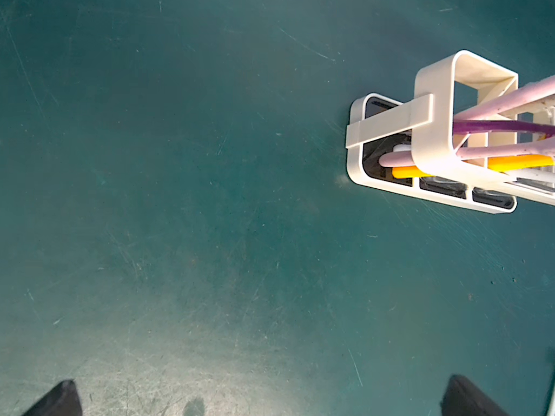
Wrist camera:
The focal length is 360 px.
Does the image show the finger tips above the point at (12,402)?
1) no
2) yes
2
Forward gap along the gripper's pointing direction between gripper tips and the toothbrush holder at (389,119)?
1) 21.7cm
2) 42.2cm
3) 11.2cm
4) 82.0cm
1
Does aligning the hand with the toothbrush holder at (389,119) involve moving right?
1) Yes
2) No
1
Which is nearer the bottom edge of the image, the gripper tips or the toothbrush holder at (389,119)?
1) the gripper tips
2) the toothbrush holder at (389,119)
1
